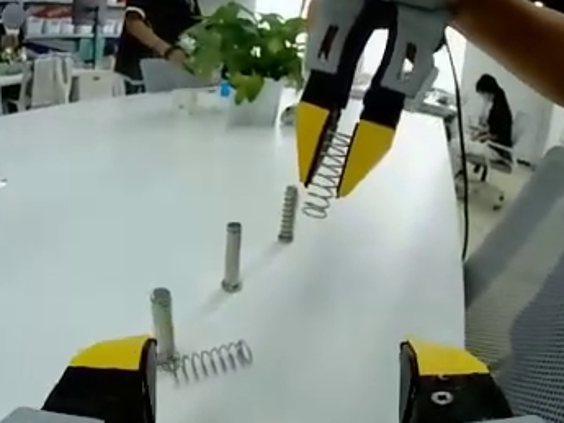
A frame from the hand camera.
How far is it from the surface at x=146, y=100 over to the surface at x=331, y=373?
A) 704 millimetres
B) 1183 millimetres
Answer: B)
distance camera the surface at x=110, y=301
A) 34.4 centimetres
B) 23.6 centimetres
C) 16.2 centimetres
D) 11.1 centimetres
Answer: B)
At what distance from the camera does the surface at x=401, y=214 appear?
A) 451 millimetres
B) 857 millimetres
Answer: A)
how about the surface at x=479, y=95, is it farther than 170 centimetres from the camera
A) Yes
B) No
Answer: A)
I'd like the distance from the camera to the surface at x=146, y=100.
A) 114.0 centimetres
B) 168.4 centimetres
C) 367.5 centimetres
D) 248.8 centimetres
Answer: A)
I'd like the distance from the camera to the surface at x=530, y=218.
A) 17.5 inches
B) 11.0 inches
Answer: B)
